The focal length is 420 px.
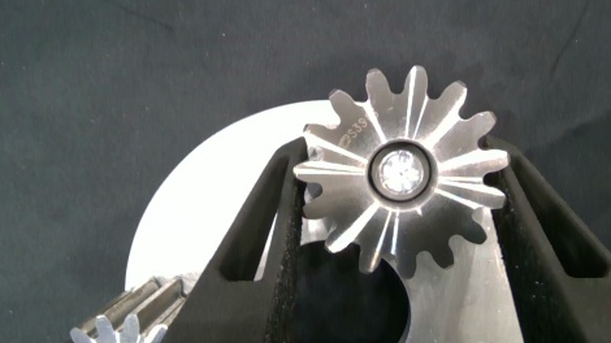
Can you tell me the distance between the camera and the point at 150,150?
0.146 m

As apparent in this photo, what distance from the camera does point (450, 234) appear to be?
3.80 inches

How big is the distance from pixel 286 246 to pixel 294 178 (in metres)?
0.021

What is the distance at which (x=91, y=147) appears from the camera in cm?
14.9

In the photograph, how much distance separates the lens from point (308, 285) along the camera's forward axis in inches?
5.51

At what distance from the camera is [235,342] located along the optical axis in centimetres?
6.8

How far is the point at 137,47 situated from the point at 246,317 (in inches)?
4.17

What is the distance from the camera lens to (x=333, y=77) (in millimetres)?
135

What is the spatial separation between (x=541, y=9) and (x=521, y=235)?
0.079 m

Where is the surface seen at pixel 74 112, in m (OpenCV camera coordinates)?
(-0.075, -0.020, 0.148)

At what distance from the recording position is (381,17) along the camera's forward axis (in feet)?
0.428

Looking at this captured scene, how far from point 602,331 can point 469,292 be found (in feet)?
0.196

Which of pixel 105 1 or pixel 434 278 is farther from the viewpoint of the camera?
pixel 105 1

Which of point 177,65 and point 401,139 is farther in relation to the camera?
point 177,65

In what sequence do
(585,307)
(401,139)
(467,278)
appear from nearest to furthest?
(585,307) → (401,139) → (467,278)

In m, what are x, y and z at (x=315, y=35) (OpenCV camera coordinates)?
(0.004, -0.043, 0.134)

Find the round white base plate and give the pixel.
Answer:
[199, 217]

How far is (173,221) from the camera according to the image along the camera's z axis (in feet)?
0.442
